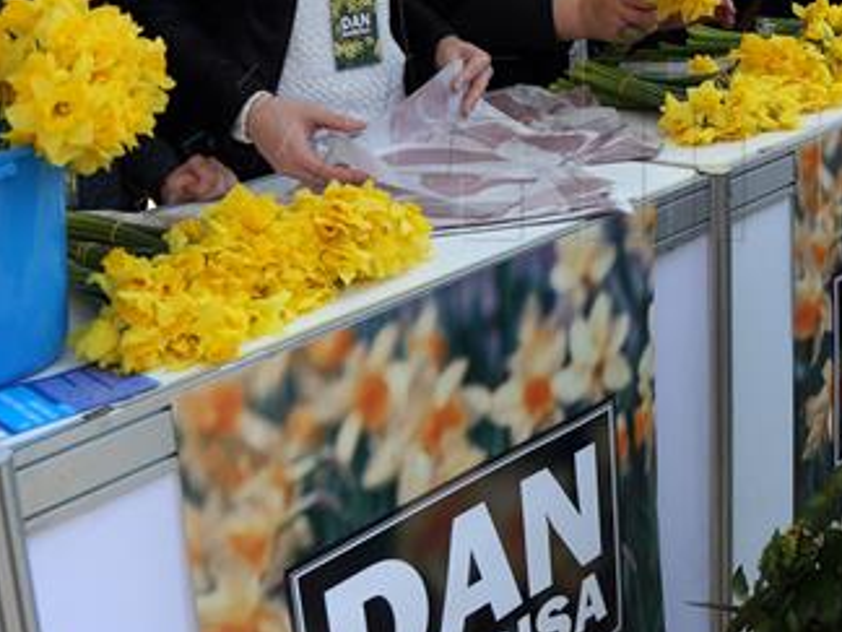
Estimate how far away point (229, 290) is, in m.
1.46
